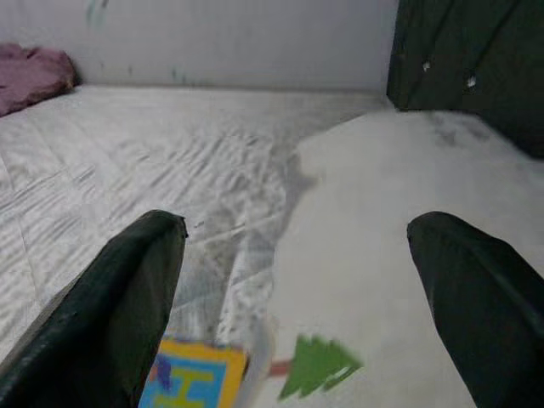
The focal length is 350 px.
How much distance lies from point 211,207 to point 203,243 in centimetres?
10.3

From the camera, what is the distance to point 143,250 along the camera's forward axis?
0.239 feet

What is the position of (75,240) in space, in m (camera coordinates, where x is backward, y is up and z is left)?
(-0.518, -0.059, 0.289)

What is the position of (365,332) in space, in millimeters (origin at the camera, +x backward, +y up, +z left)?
(-207, -78, -57)

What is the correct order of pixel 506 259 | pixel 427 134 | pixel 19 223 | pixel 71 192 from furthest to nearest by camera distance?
pixel 71 192, pixel 19 223, pixel 427 134, pixel 506 259

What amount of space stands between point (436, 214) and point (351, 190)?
23.6 centimetres

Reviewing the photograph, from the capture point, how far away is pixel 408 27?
1.023m

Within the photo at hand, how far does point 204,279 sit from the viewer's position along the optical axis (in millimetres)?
450

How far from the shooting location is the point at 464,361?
0.257 feet

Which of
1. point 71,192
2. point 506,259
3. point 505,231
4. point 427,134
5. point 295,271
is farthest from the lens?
point 71,192

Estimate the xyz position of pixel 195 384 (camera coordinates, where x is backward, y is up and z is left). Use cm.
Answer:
(-32.5, -17.1, 6.9)

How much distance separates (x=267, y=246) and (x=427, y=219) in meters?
0.421

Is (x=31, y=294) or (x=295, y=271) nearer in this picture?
(x=295, y=271)

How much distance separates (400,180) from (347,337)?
0.157 meters

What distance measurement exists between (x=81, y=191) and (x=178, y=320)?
0.392 meters

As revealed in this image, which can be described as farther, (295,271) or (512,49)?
(512,49)

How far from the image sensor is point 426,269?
0.314 ft

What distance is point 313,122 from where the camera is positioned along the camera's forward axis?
1003 millimetres

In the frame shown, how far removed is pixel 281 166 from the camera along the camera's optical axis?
750 millimetres

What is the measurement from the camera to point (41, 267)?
0.466 meters

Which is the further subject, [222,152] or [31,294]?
[222,152]

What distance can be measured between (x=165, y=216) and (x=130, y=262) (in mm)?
27

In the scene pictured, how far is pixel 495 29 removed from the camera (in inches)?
21.38
